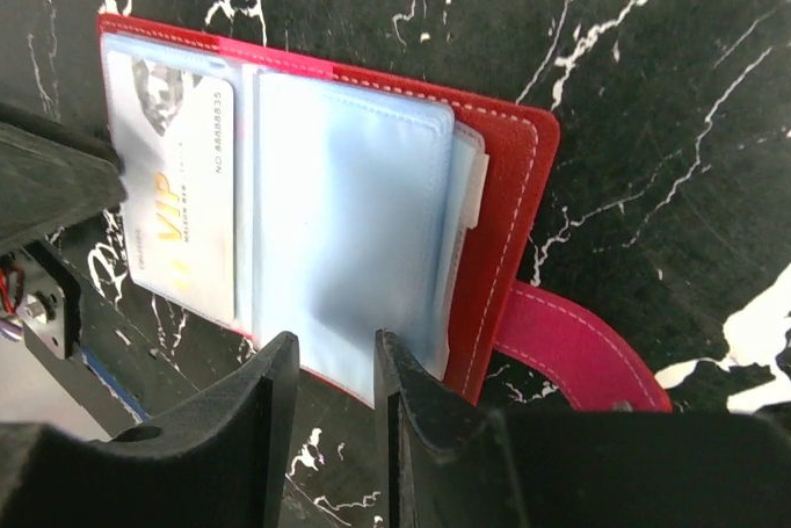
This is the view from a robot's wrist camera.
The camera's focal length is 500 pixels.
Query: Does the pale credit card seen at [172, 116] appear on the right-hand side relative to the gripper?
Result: No
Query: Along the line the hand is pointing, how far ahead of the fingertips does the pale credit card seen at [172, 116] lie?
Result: 6.2 centimeters
